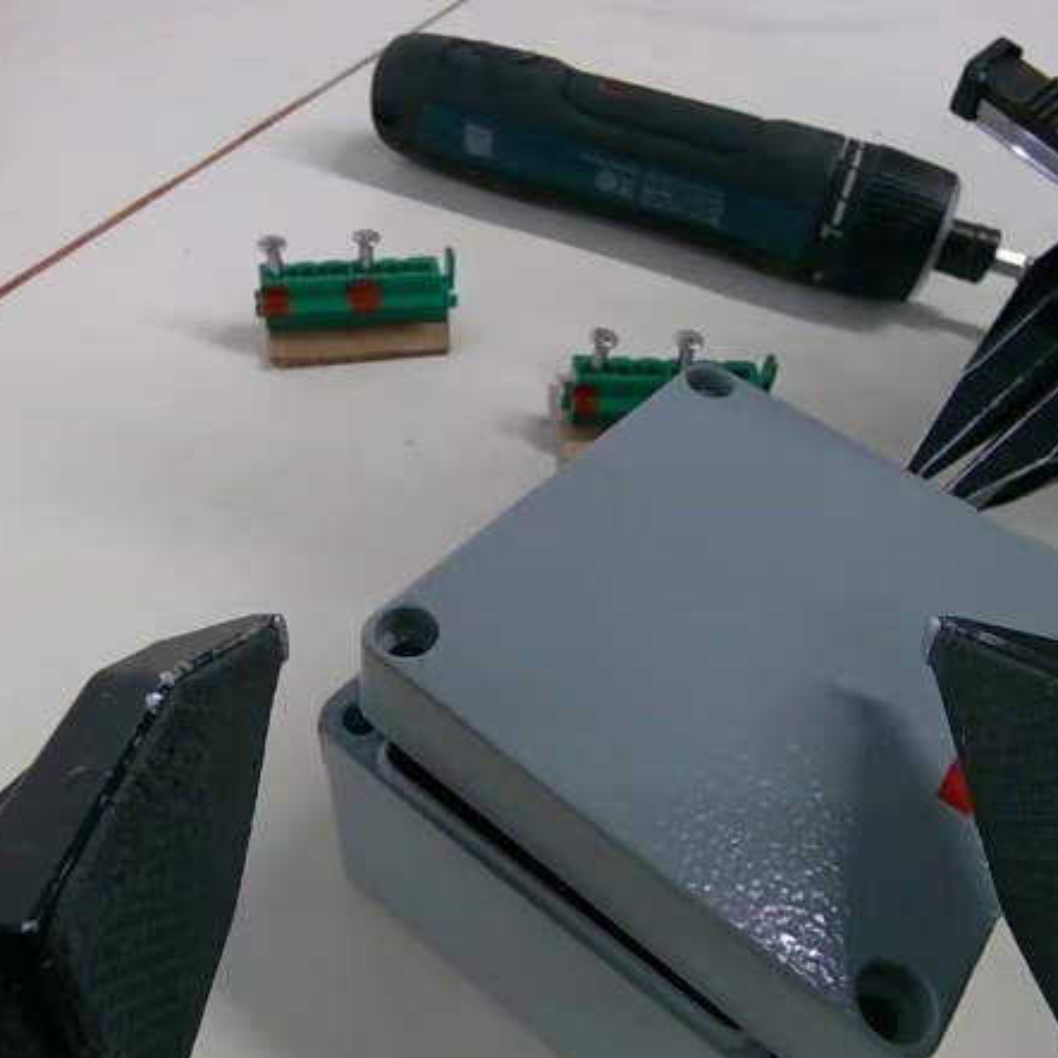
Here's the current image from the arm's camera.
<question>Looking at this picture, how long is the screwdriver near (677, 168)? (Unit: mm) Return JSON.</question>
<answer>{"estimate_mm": 170}</answer>
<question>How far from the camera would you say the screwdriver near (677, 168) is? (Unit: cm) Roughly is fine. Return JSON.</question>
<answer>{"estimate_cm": 26}</answer>
